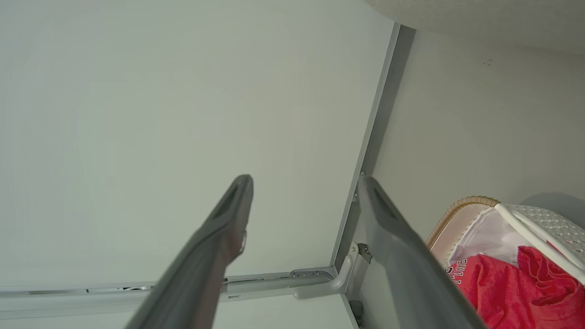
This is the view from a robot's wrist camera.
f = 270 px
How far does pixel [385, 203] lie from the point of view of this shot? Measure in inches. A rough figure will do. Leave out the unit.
4
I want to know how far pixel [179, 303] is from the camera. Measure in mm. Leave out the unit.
62
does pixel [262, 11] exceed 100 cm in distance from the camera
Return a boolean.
False
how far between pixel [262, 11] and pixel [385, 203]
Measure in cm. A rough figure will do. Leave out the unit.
63
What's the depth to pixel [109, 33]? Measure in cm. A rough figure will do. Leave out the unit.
56
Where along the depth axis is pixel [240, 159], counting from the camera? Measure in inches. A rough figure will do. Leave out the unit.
30
